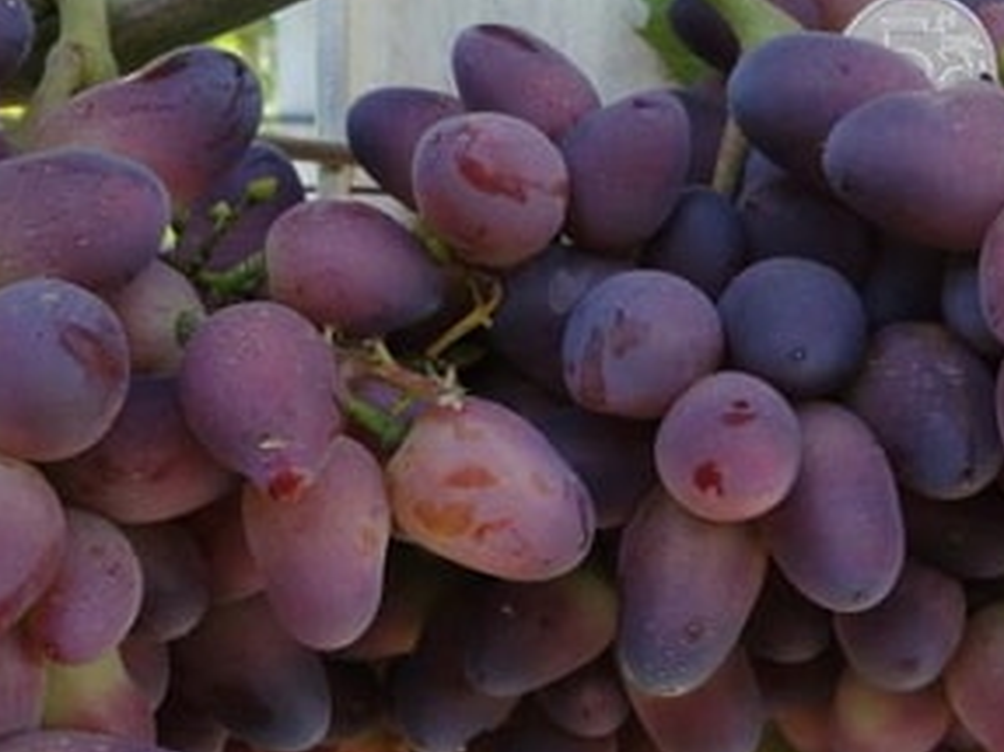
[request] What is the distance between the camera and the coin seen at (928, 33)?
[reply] 0.542 m
